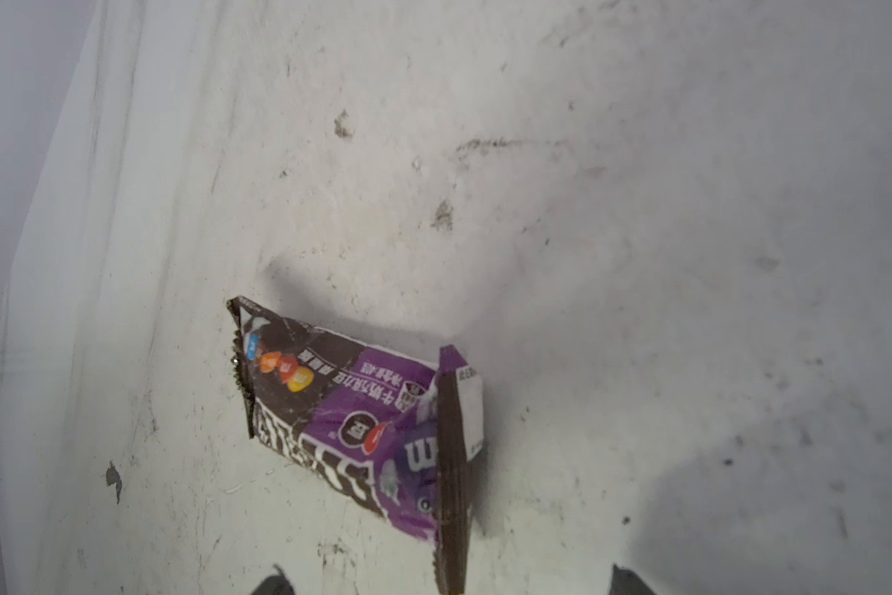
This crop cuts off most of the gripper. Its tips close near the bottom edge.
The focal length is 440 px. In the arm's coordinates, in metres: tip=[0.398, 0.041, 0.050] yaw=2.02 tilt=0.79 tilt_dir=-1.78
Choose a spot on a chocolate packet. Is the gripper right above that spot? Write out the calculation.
Chocolate packet: at (371, 415)
Where the gripper would land: (515, 537)
Offset right in the picture ~ -0.035 m
Offset up in the picture ~ 0.031 m
Picture right, in the arm's axes = (cos(yaw), sin(yaw)) = (cos(2.02), sin(2.02)) = (-0.434, 0.901)
Picture up, in the arm's axes = (-sin(yaw), cos(yaw)) = (-0.901, -0.434)
Move = offset right * picture right + offset up * picture up = -0.035 * (-0.434, 0.901) + 0.031 * (-0.901, -0.434) = (-0.013, -0.045) m
New position = tip + move = (0.398, 0.041) + (-0.013, -0.045) = (0.385, -0.004) m
Distance to move = sqrt((-0.013)**2 + (-0.045)**2) = 0.047 m
Lined up (within 0.02 m)? 0.047 >= 0.02, so no
